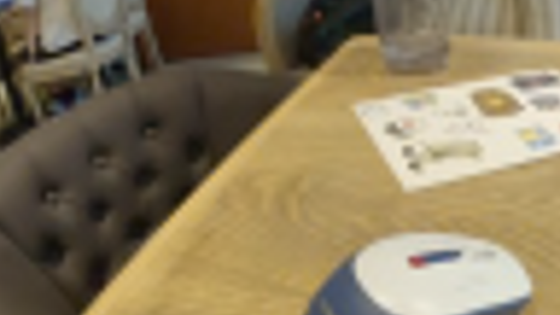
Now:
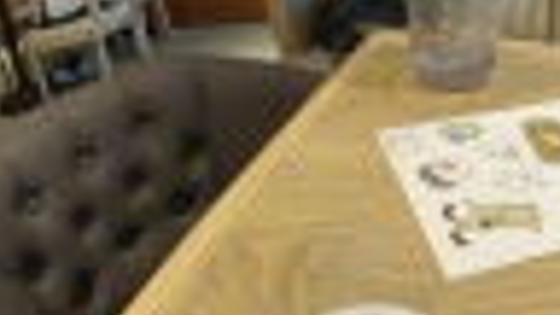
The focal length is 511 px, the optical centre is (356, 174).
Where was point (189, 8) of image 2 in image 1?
[178, 42]
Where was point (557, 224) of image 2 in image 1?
[493, 154]
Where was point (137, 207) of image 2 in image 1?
[146, 200]
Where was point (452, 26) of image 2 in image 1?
[411, 24]
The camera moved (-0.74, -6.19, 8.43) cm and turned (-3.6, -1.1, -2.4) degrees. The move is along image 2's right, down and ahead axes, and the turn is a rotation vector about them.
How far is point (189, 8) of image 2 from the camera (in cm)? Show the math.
Match in image 1: (178, 42)
Lens distortion: too large to triangulate
Estimated depth ≈ 321.9 cm
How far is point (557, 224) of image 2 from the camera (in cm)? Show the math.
Match in image 1: (493, 154)
Lens distortion: too large to triangulate
Estimated depth ≈ 27.8 cm
